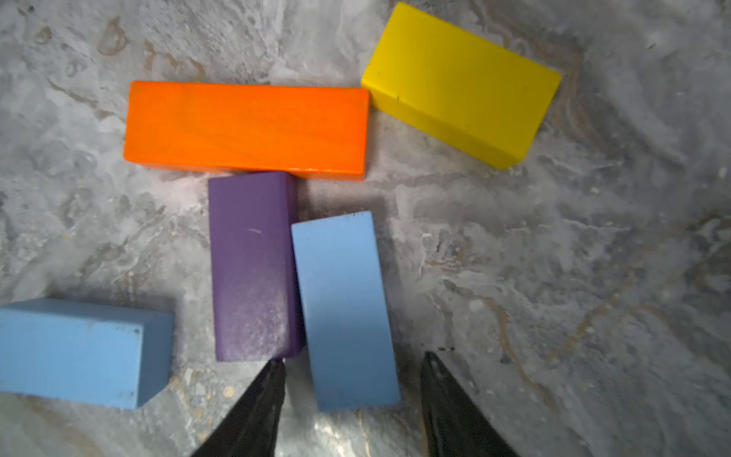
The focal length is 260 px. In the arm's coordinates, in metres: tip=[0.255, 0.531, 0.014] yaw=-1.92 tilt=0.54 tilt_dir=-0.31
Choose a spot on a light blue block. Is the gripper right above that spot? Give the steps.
Light blue block: pixel (344, 309)
Spot straight below the gripper: (355, 369)
Error right in the picture: about -0.004 m
Error up in the picture: about 0.023 m
Picture right, in the arm's axes = (cos(yaw), sin(yaw)) = (cos(-1.92), sin(-1.92)) = (-0.342, -0.940)
Picture up, in the arm's axes = (-sin(yaw), cos(yaw)) = (0.940, -0.342)
Move = error right * picture right + error up * picture up = -0.004 * (-0.342, -0.940) + 0.023 * (0.940, -0.342) = (0.023, -0.004) m
Goal = tip + move = (0.255, 0.531) + (0.023, -0.004) = (0.278, 0.527) m
Distance to move = sqrt(0.023^2 + (-0.004)^2) = 0.023 m
Lined up (within 0.02 m)? 0.023 >= 0.02, so no
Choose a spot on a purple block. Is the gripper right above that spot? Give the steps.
Purple block: pixel (253, 264)
Spot straight below the gripper: (355, 369)
Error right in the picture: about -0.035 m
Error up in the picture: about 0.036 m
Picture right, in the arm's axes = (cos(yaw), sin(yaw)) = (cos(-1.92), sin(-1.92)) = (-0.342, -0.940)
Picture up, in the arm's axes = (-sin(yaw), cos(yaw)) = (0.940, -0.342)
Move = error right * picture right + error up * picture up = -0.035 * (-0.342, -0.940) + 0.036 * (0.940, -0.342) = (0.046, 0.021) m
Goal = tip + move = (0.255, 0.531) + (0.046, 0.021) = (0.301, 0.552) m
Distance to move = sqrt(0.046^2 + 0.021^2) = 0.051 m
Lined up (within 0.02 m)? 0.051 >= 0.02, so no
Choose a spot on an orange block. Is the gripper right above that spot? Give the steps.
Orange block: pixel (245, 128)
Spot straight below the gripper: (355, 369)
Error right in the picture: about -0.040 m
Error up in the picture: about 0.080 m
Picture right, in the arm's axes = (cos(yaw), sin(yaw)) = (cos(-1.92), sin(-1.92)) = (-0.342, -0.940)
Picture up, in the arm's axes = (-sin(yaw), cos(yaw)) = (0.940, -0.342)
Move = error right * picture right + error up * picture up = -0.040 * (-0.342, -0.940) + 0.080 * (0.940, -0.342) = (0.089, 0.010) m
Goal = tip + move = (0.255, 0.531) + (0.089, 0.010) = (0.344, 0.541) m
Distance to move = sqrt(0.089^2 + 0.010^2) = 0.090 m
Lined up (within 0.02 m)? 0.090 >= 0.02, so no
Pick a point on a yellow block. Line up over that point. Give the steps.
Yellow block: pixel (459, 82)
Spot straight below the gripper: (355, 369)
Error right in the picture: about 0.035 m
Error up in the picture: about 0.094 m
Picture right, in the arm's axes = (cos(yaw), sin(yaw)) = (cos(-1.92), sin(-1.92)) = (-0.342, -0.940)
Picture up, in the arm's axes = (-sin(yaw), cos(yaw)) = (0.940, -0.342)
Move = error right * picture right + error up * picture up = 0.035 * (-0.342, -0.940) + 0.094 * (0.940, -0.342) = (0.076, -0.065) m
Goal = tip + move = (0.255, 0.531) + (0.076, -0.065) = (0.331, 0.466) m
Distance to move = sqrt(0.076^2 + (-0.065)^2) = 0.100 m
Lined up to begin with (within 0.02 m)? 0.100 >= 0.02, so no
